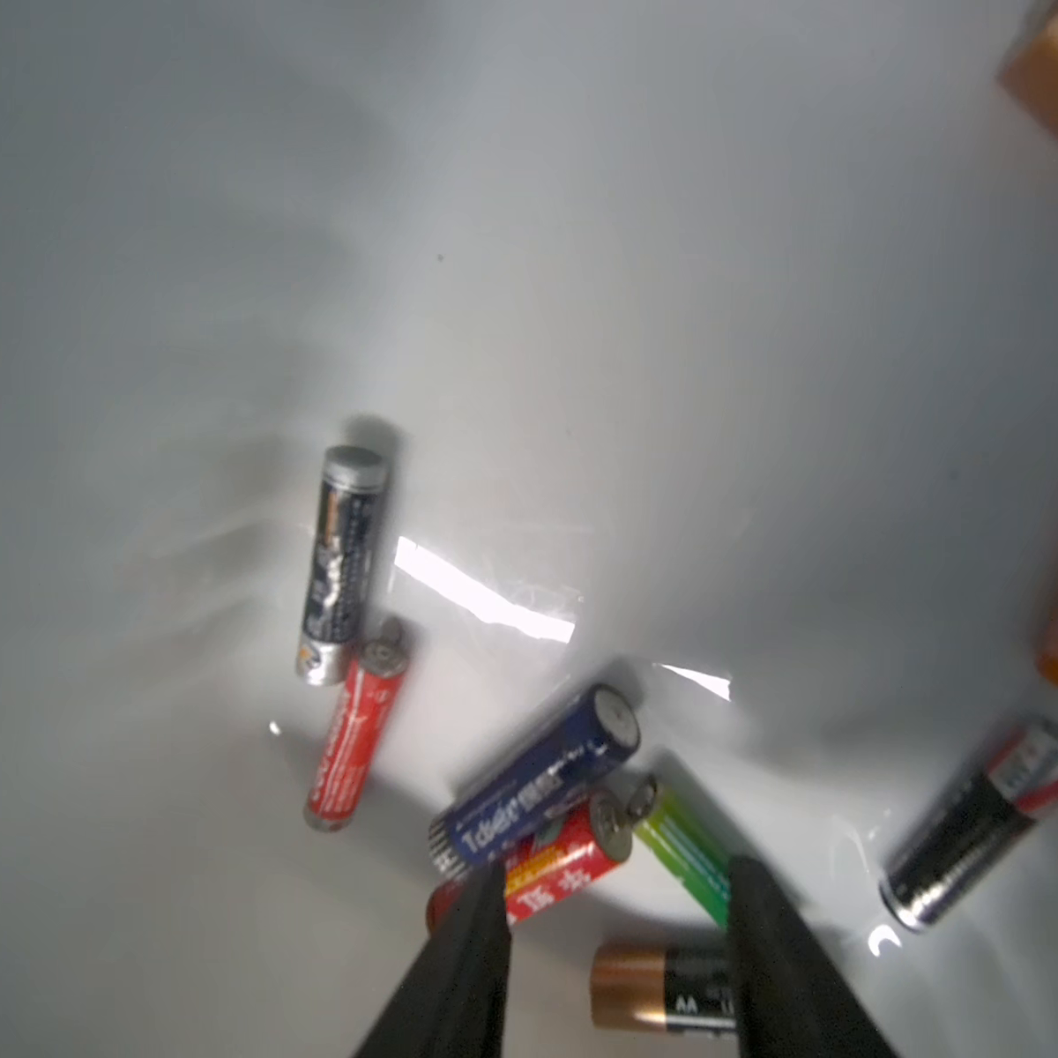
The estimated length of the blue battery located at 544,780 is 5 centimetres.
The green battery located at 691,853 has a depth from the camera of 11 centimetres.
In this image, the depth of the blue battery located at 544,780 is roughly 11 centimetres.
